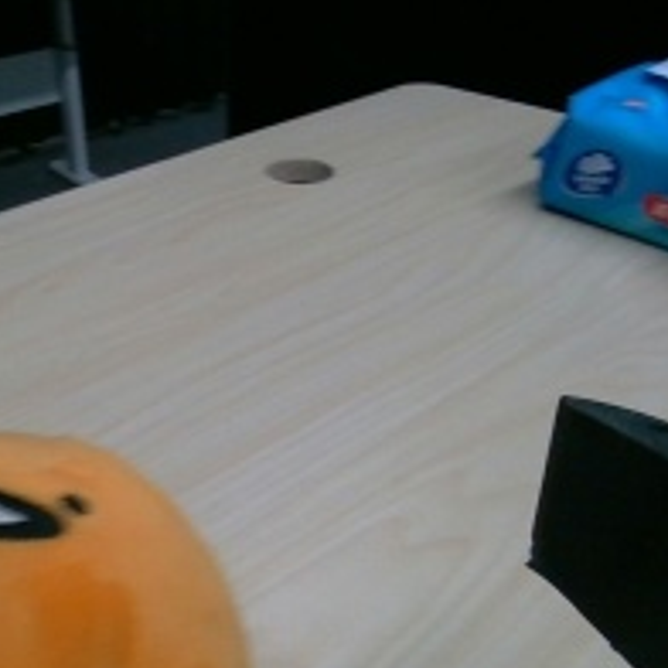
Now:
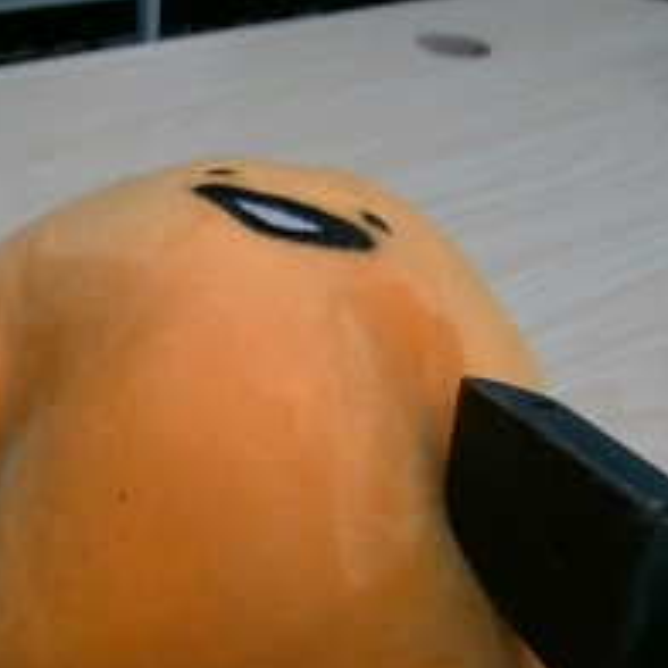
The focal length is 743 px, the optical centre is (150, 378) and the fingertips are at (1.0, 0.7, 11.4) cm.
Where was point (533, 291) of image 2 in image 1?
[341, 430]
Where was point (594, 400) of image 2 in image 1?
[383, 537]
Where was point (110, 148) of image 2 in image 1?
out of view
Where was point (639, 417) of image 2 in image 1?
[420, 549]
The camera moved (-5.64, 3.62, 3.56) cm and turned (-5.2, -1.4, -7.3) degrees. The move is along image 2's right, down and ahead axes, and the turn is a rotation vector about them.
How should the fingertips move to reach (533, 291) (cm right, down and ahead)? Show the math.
Same point in image 1: (341, 430)
Lens distortion: small
With the camera's turn undone = (341, 430) rotated by (5.2, 1.4, 7.3) degrees = (356, 388)
Disparity in x = 356 − 533 = -177 px
Pixels from centre = 356 − 150 = 206 px
Depth = (focal length × move right − pixels from centre × move ahead) / disparity = (743 × (-5.64) − 206 × 3.56) / (-177) = (-4190.52 − 733.36) / (-177) = -4923.88 / (-177) = 27.8 cm
Right of the camera ≈ 14.5 cm
Down from the camera ≈ -3.3 cm
From the fingertips = (right, down, depth) − fingertips = (14.5, -3.3, 27.8) − (1.0, 0.7, 11.4) = (13.5, -4.0, 16.4) cm
Would the fingertips close on that exact spot? no
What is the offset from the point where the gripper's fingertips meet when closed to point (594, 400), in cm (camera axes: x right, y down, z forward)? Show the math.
Same point in image 1: (383, 537)
Lens distortion: small
With the camera's turn undone = (383, 537) rotated by (5.2, 1.4, 7.3) degrees = (381, 498)
Disparity in x = 381 − 594 = -213 px
Pixels from centre = 381 − 150 = 231 px
Depth = (focal length × move right − pixels from centre × move ahead) / disparity = (743 × (-5.64) − 231 × 3.56) / (-213) = (-4190.52 − 822.36) / (-213) = -5012.88 / (-213) = 23.5 cm
Right of the camera ≈ 14.2 cm
Down from the camera ≈ 0.7 cm
From the fingertips = (right, down, depth) − fingertips = (14.2, 0.7, 23.5) − (1.0, 0.7, 11.4) = (13.2, 0.0, 12.1) cm
Would the fingertips close on that exact spot? no
